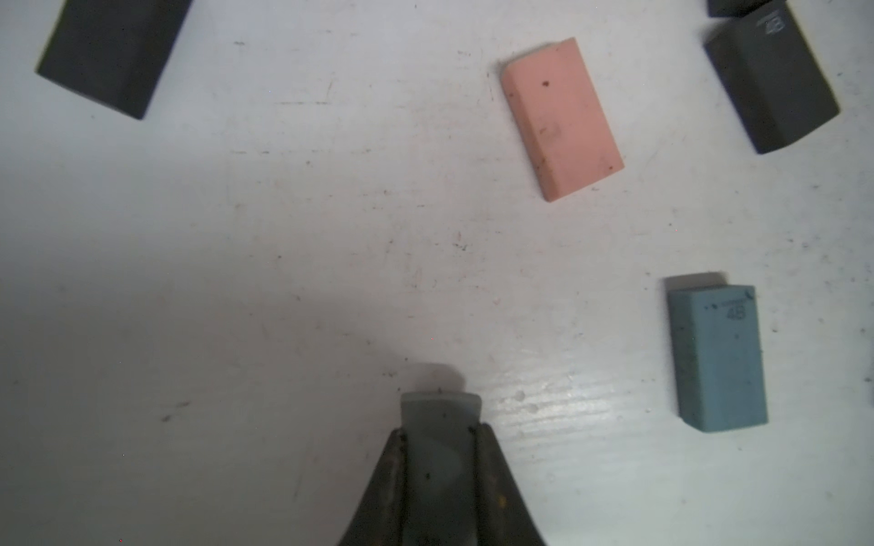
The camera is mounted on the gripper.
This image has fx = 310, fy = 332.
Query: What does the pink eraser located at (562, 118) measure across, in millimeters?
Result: 26 mm
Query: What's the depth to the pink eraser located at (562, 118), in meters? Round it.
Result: 0.10 m
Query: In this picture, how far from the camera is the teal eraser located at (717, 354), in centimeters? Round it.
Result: 10 cm
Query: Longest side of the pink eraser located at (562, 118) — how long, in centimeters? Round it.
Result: 4 cm
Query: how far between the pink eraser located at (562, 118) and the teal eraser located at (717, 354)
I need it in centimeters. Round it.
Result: 9 cm
